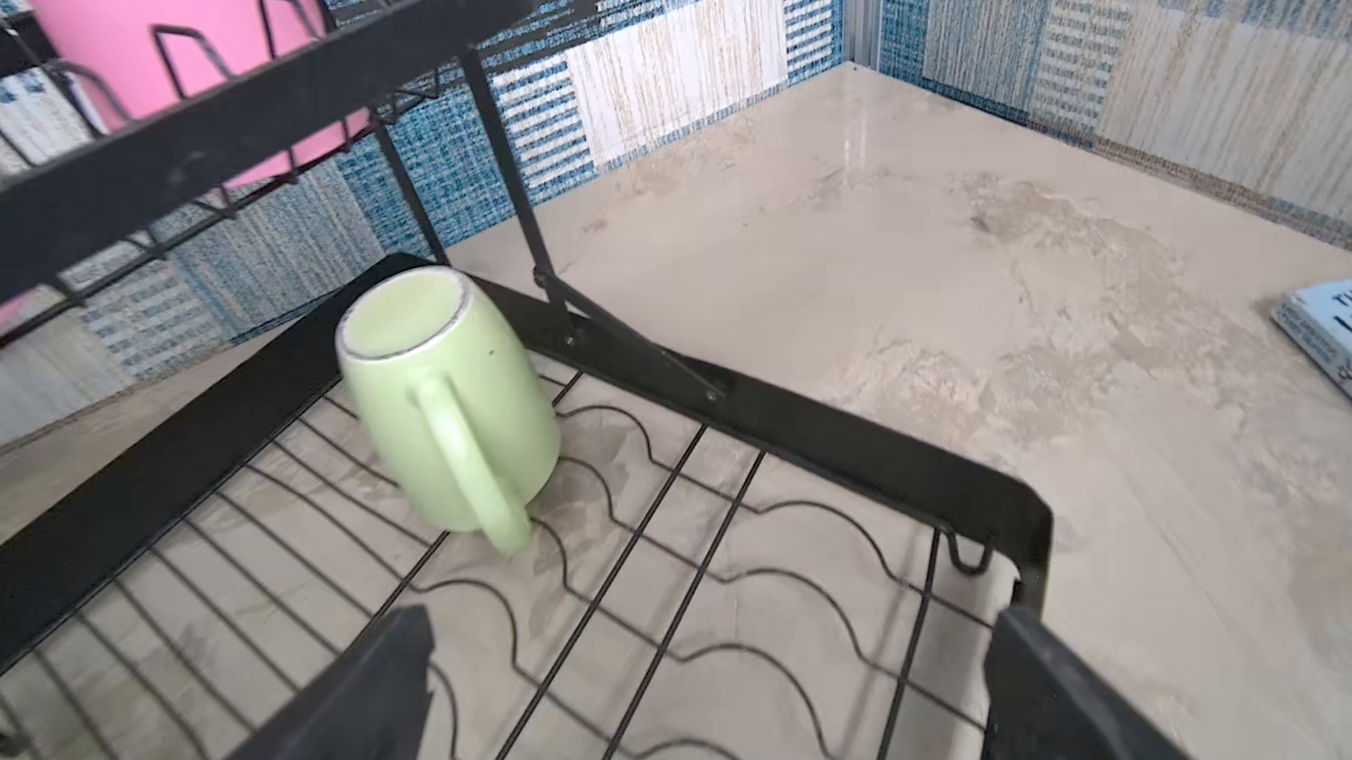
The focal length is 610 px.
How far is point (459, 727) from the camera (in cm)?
25.2
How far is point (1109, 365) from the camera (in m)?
0.361
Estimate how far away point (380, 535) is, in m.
0.323
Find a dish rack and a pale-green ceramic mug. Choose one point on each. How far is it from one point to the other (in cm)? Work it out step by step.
Dish rack: at (670, 686), depth ≈ 25.6 cm
Pale-green ceramic mug: at (453, 408), depth ≈ 25.0 cm
Difference in the image plane ≈ 14.2 cm
Depth difference = 25.6 - 25.0 = 0.6 cm
Distance = √(difference in the image plane² + depth difference²) = √(14.2² + 0.6²) = 14.2 cm
